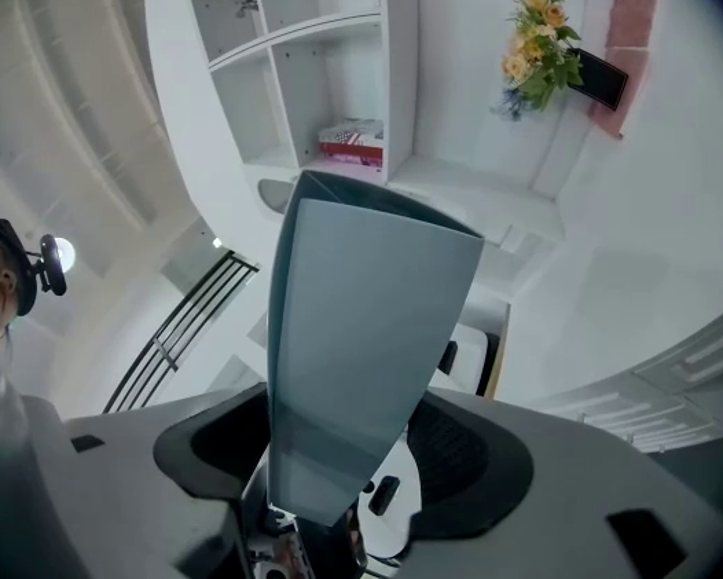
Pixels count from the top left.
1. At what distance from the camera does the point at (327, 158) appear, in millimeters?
653 millimeters.
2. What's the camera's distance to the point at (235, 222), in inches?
71.7 inches.
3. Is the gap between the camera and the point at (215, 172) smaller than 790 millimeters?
No.
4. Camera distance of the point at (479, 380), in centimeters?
86.2 centimeters.
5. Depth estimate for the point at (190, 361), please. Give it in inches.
69.7 inches.
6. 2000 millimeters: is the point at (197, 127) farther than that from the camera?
No.
